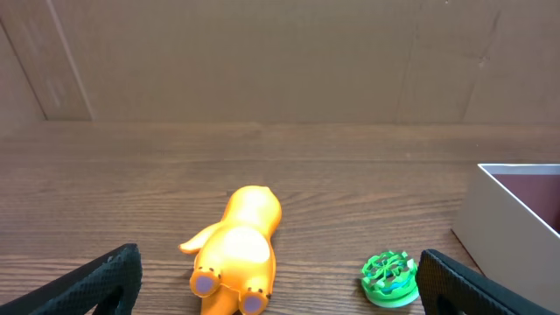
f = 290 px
<question>Left or right: which way does the orange plush toy @ 232,279 travel to reach the green disc toy @ 389,269 in this shot?</question>
<answer>right</answer>
<question>Gripper should back off from the green disc toy @ 389,269. Down or up in the image?</question>
<answer>up</answer>
